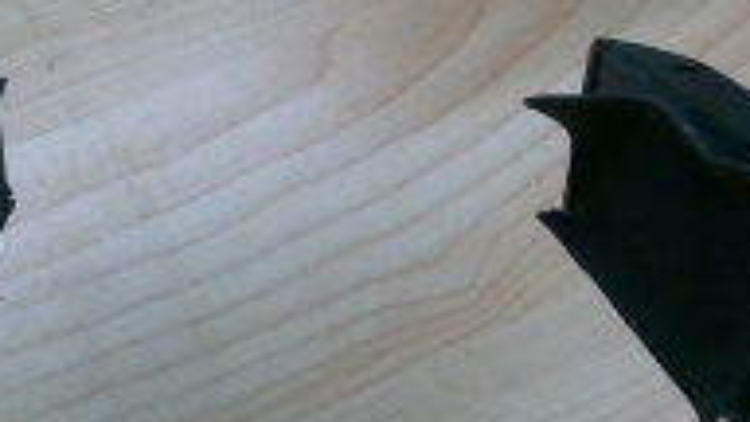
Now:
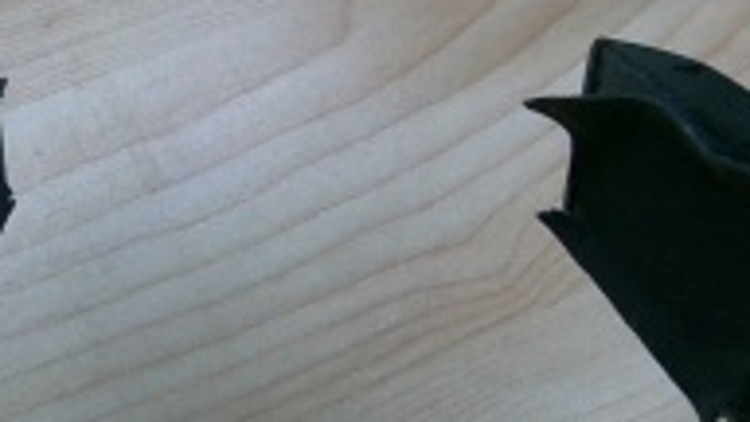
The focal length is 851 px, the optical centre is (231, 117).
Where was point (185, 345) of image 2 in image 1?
[175, 358]
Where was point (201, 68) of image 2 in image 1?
[190, 105]
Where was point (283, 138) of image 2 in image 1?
[265, 169]
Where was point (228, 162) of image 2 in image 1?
[215, 190]
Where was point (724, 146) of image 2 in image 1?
on the gripper
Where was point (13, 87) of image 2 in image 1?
[18, 123]
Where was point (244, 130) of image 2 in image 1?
[229, 162]
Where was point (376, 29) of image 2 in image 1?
[352, 68]
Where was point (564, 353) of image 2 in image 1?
[523, 364]
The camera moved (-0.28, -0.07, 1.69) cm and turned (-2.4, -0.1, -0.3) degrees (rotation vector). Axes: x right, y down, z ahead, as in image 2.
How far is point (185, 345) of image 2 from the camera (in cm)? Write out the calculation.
In image 1: (175, 358)
Lens distortion: small
Corrected for the turn = (175, 358) rotated by (2.4, 0.1, 0.3) degrees = (176, 320)
Shift in y = 320 - 345 = -25 px
Pixels from centre = 320 - 117 = 203 px
Depth = (focal length * move down - pixels from centre * move ahead) / shift = (851 * (-0.07) - 203 * 1.69) / (-25) = (-59.57 - 343.07) / (-25) = -402.64 / (-25) = 16.1 cm
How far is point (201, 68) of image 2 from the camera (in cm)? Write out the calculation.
In image 1: (190, 105)
Lens distortion: small
Corrected for the turn = (190, 105) rotated by (2.4, 0.1, 0.3) degrees = (192, 69)
Shift in x = 192 - 201 = -9 px, too small to triangulate
Depth ~ 19.2 cm
